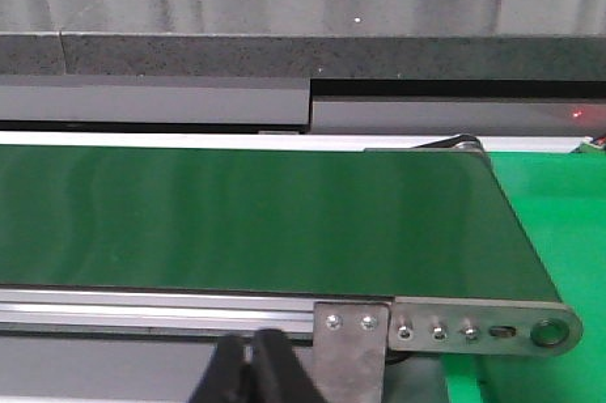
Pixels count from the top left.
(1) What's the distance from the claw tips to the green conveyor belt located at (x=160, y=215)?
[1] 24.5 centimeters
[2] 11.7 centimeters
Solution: [1] 24.5 centimeters
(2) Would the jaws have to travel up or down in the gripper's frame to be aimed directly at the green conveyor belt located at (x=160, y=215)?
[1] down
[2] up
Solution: [1] down
